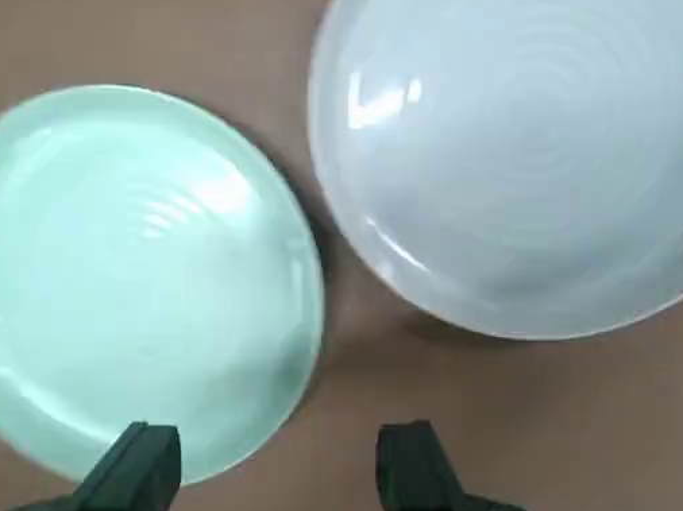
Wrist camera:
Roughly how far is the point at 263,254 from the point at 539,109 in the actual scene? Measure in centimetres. 13.2 centimetres
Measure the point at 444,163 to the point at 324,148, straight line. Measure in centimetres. 5.2 centimetres
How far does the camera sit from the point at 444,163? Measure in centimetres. 22.8 centimetres
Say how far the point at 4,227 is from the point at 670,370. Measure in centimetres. 31.4 centimetres
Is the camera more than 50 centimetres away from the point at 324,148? no
